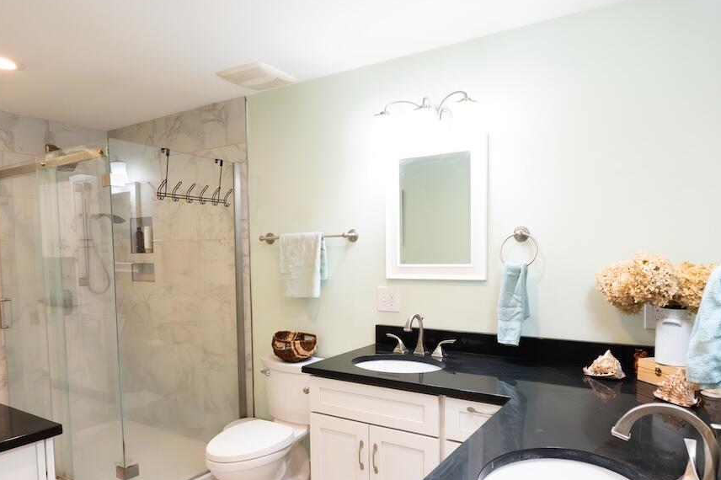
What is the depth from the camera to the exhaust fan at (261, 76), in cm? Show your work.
Opposite edges: (218, 77), (293, 77)
True size across the view ≈ 41.5 cm
Apparent size = 293 - 218 = 75 px
Focal length ≈ 480 px
Depth = focal length × true size / apparent size = 480 × 41.5 / 75 = 265.6 cm
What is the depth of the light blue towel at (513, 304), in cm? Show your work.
Opposite edges: (513, 263), (513, 346)
True size across the view ≈ 36.6 cm
Apparent size = 346 - 263 = 83 px
Depth = focal length × true size / apparent size = 480 × 36.6 / 83 = 211.7 cm
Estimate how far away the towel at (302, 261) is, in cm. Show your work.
Opposite edges: (302, 232), (302, 298)
True size across the view ≈ 38.1 cm
Apparent size = 298 - 232 = 66 px
Depth = focal length × true size / apparent size = 480 × 38.1 / 66 = 277.1 cm
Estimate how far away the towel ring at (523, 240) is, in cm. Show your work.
Opposite edges: (525, 226), (525, 265)
True size across the view ≈ 17.6 cm
Apparent size = 265 - 226 = 39 px
Depth = focal length × true size / apparent size = 480 × 17.6 / 39 = 216.6 cm
